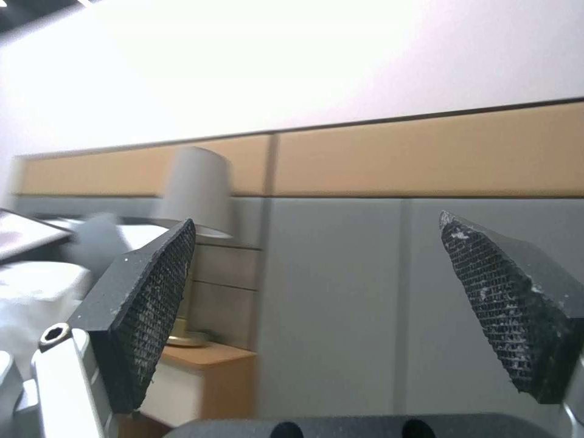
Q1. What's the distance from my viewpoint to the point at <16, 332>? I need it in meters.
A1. Roughly 0.664 m.

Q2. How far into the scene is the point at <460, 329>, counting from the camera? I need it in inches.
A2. Estimated at 28.8 in.

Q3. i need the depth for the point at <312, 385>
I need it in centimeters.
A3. Approximately 89.9 cm.

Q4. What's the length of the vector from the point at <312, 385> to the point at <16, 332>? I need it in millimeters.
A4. Around 750 mm.

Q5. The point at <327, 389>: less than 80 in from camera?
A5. yep

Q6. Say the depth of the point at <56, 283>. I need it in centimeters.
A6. It's about 77.9 cm away.

